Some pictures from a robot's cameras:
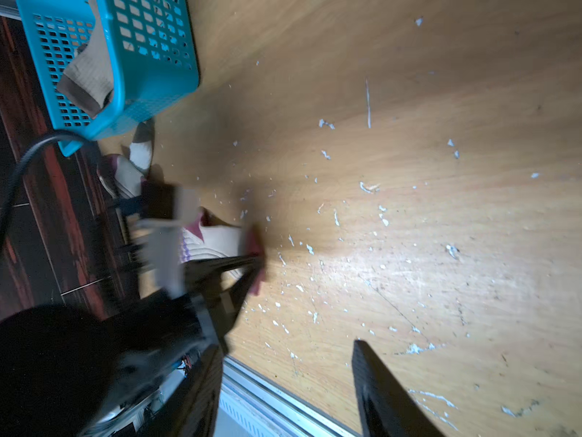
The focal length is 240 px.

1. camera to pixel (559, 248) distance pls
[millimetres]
141
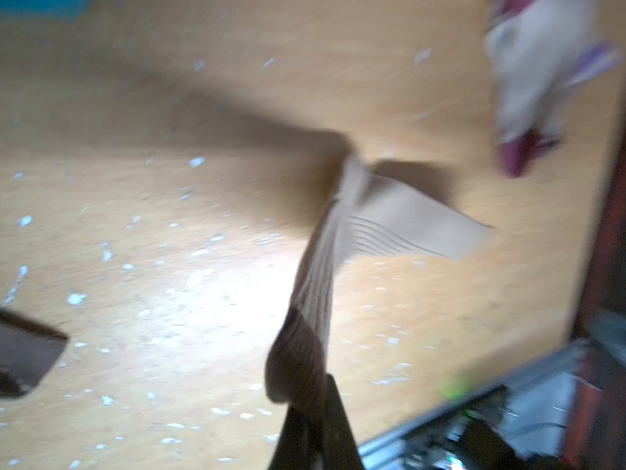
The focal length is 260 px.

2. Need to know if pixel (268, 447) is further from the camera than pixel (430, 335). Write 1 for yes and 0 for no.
0
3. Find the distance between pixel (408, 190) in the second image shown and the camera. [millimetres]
250
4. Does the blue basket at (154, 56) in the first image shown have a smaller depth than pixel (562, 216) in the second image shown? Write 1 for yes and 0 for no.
1
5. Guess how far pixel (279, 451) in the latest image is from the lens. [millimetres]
62
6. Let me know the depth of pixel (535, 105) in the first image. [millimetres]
133
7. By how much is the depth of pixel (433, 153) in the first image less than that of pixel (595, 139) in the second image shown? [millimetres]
209
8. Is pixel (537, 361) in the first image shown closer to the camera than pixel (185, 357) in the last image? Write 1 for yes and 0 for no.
1
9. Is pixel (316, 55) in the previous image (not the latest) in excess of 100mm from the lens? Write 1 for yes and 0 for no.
1
